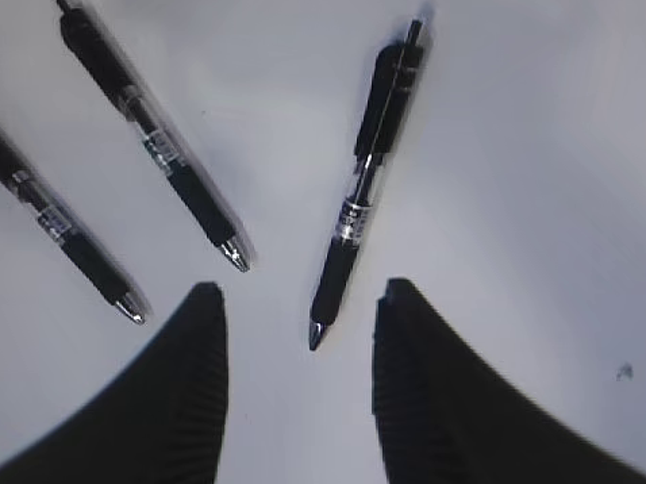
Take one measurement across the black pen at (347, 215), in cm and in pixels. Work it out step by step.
True span ≈ 13.9 cm
Endpoints: (308, 339), (409, 26)
Span in pixels = √((409 - 308)² + (339 - 26)²) = 329 px
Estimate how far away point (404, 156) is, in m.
0.258
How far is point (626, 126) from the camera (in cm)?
22.6
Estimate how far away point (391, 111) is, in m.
0.247
